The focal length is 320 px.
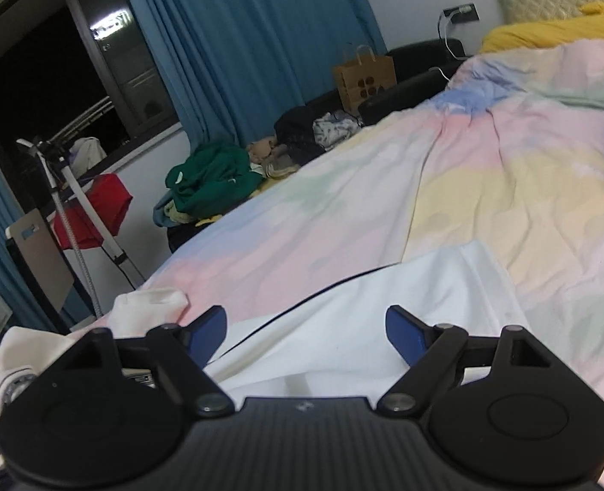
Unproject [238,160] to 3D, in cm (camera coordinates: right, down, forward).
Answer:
(-29.7, -39.8, 144.5)

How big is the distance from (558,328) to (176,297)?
0.498m

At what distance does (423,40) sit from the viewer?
1567mm

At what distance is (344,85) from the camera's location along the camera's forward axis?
1.593 meters

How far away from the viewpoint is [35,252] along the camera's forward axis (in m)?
0.883

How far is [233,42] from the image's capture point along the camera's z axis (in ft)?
4.802

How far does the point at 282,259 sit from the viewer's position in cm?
46.2

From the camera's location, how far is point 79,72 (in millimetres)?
1382

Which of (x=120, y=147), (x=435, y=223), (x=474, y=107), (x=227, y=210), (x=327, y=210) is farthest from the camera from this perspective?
(x=120, y=147)

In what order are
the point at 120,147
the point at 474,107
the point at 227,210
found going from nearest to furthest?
1. the point at 474,107
2. the point at 227,210
3. the point at 120,147

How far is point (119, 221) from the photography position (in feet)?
4.277

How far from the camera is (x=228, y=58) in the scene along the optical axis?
1.491 meters

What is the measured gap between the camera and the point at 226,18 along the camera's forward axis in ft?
4.535

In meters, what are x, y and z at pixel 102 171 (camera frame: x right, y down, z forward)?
(-1.147, -0.418, 1.538)

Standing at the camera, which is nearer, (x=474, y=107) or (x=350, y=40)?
(x=474, y=107)

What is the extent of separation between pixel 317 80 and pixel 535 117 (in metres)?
1.472

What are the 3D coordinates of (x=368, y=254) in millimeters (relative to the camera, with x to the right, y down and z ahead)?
(85, 11, 407)

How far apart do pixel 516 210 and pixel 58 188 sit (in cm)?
140.4

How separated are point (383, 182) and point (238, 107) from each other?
1.354 meters

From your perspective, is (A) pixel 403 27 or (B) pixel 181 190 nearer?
(B) pixel 181 190

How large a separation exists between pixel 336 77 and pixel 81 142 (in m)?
1.856

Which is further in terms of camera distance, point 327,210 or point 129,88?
point 129,88

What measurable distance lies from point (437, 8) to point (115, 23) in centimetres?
188.8
